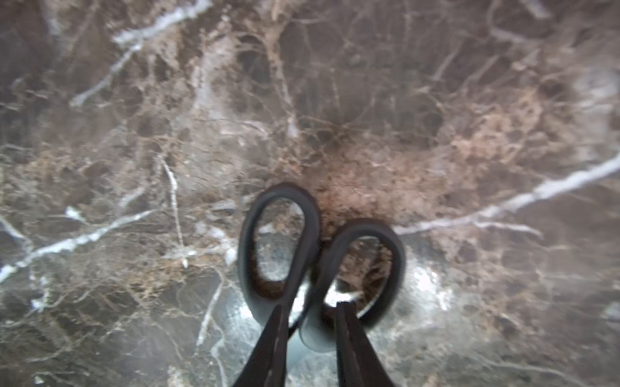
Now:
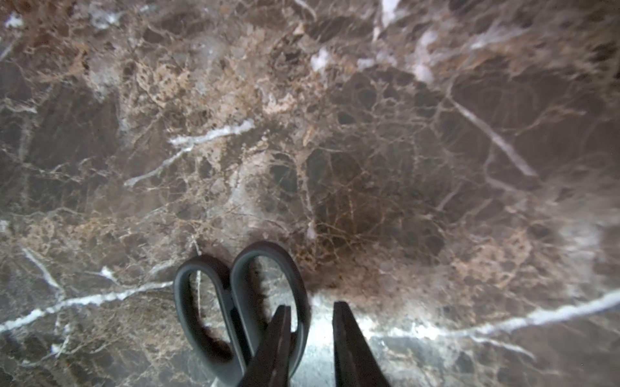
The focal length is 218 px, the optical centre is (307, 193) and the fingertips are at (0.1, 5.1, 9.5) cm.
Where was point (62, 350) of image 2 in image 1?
[44, 304]
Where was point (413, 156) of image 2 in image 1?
[404, 14]
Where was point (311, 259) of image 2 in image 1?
[295, 162]
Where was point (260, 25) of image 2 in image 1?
out of view
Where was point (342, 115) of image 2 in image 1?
out of view
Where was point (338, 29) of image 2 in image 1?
out of view
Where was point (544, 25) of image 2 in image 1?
out of view
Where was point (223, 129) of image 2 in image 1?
[175, 13]
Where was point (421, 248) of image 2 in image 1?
[418, 130]
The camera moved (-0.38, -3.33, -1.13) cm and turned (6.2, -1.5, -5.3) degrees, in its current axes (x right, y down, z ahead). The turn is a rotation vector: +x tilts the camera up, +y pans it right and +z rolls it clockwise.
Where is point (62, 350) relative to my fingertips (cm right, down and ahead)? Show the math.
In image 1: (44, 304)
Lens distortion: small
Corrected for the turn = (44, 304) rotated by (-6.2, 1.5, 5.3) degrees = (33, 305)
Parallax in y = 305 - 350 = -45 px
Pixels from centre = 305 - 193 = 112 px
Depth = (focal length * move down - pixels from centre * move ahead) / parallax = (218 * (-3.33) - 112 * (-1.13)) / (-45) = (-725.94 - (-126.56)) / (-45) = -599.38 / (-45) = 13.3 cm
Right of the camera ≈ -15.0 cm
Down from the camera ≈ 9.0 cm
Offset = (right, down, depth) - fingertips = (-15.0, 9.0, 13.3) - (0.1, 5.1, 9.5) = (-15.1, 3.9, 3.8) cm
Would closing now pinch that exact spot? no
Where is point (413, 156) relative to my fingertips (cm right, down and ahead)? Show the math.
In image 1: (404, 14)
Lens distortion: small
Corrected for the turn = (404, 14) rotated by (-6.2, 1.5, 5.3) degrees = (417, 58)
Parallax in y = 58 - 156 = -98 px
Pixels from centre = 58 - 193 = -135 px
Depth = (focal length * move down - pixels from centre * move ahead) / parallax = (218 * (-3.33) - (-135) * (-1.13)) / (-98) = (-725.94 - 152.55) / (-98) = -878.49 / (-98) = 9.0 cm
Right of the camera = (x - centre x) * depth / focal length = (413 - 307) * 9.0 / 218 = 4.4 cm
Down from the camera = (y - centre y) * depth / focal length = (156 - 193) * 9.0 / 218 = -1.5 cm
Offset = (right, down, depth) - fingertips = (4.4, -1.5, 9.0) - (0.1, 5.1, 9.5) = (4.3, -6.6, -0.5) cm
Would closing now pinch that exact spot? no
